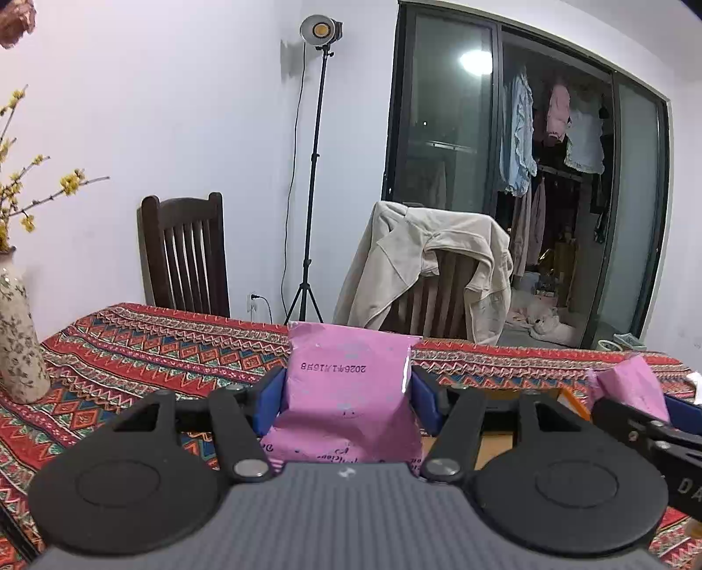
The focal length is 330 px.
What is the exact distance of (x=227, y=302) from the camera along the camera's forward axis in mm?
1088

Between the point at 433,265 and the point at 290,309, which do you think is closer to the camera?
the point at 433,265

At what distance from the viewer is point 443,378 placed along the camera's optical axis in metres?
0.467

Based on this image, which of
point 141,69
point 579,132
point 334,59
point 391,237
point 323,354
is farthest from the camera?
point 579,132

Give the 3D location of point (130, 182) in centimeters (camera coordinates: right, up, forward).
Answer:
(-49.4, 24.9, 59.3)

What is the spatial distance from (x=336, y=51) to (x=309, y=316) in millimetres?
1532

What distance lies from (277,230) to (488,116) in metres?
1.437

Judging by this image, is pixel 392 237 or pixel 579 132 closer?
pixel 392 237

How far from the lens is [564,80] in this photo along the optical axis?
184.8cm

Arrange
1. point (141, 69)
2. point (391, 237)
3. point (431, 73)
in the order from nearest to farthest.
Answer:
point (141, 69) → point (391, 237) → point (431, 73)

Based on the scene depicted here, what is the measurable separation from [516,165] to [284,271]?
1.876 m

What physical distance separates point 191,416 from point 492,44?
2.342 meters

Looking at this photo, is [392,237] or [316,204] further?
[316,204]

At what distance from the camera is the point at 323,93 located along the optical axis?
1519mm

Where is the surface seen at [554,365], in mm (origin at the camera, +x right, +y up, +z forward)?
(385, -136, 516)

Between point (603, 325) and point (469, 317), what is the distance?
5.989 ft

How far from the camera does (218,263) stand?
1030 millimetres

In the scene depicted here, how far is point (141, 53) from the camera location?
48.7cm

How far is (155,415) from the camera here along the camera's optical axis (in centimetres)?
8.0

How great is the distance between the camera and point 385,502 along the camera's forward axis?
0.050 m

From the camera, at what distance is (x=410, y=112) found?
1.695 metres

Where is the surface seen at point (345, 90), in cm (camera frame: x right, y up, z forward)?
(-1.5, 109.8, 154.0)

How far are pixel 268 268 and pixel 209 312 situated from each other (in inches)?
23.74
